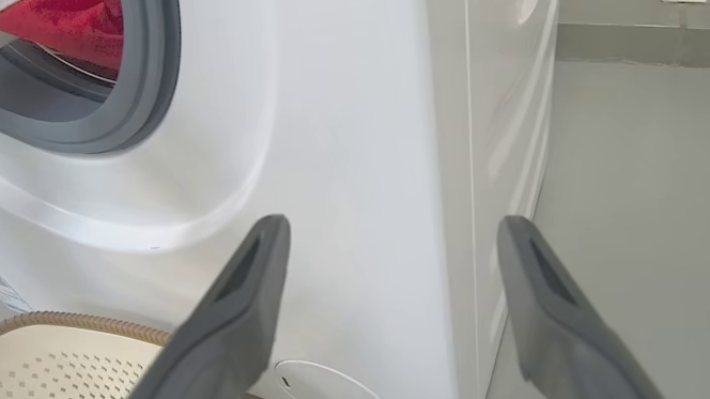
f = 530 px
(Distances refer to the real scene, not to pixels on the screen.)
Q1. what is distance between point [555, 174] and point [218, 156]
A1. Approximately 50.5 centimeters

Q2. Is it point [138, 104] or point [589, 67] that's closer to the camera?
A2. Point [138, 104]

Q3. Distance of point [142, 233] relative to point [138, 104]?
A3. Approximately 12.5 centimeters

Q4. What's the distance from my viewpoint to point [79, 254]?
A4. Approximately 43.9 centimeters

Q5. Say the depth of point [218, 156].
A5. Approximately 30.3 centimeters

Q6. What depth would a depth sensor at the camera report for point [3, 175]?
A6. Approximately 43.6 centimeters

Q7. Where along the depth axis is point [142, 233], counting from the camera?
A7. Approximately 39.2 centimeters

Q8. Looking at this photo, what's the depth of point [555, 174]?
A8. Approximately 67.6 centimeters

